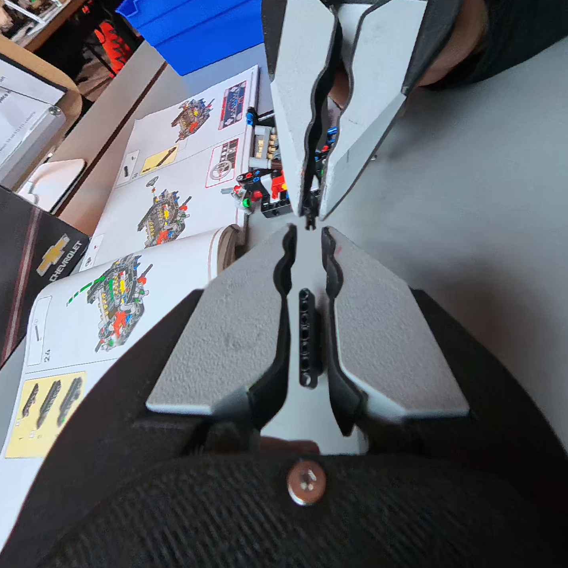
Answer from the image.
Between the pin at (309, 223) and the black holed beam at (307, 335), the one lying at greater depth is the black holed beam.
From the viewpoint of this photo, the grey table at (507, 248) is 16.0 centimeters away.
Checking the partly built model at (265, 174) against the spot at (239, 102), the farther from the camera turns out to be the spot at (239, 102).
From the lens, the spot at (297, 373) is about 18.8 centimeters away.
